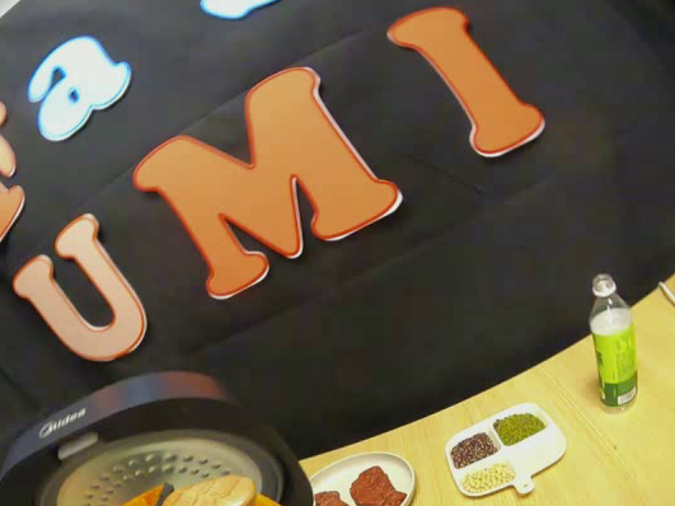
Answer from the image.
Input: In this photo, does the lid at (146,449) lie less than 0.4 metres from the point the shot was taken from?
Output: yes
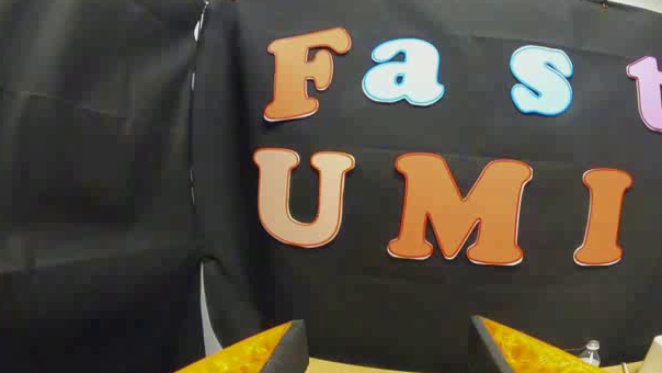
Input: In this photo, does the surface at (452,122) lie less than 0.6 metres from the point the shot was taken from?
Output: no
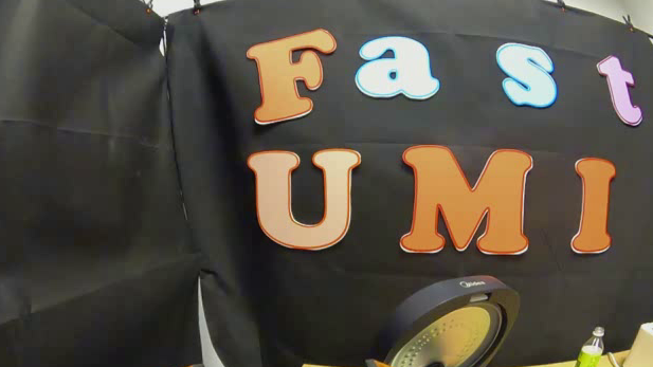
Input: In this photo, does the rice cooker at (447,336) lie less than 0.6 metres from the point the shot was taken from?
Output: yes
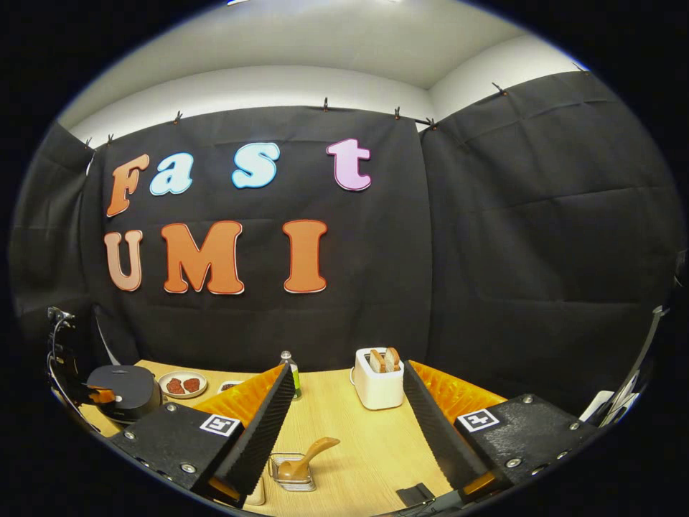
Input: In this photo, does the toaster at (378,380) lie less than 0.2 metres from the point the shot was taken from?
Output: no
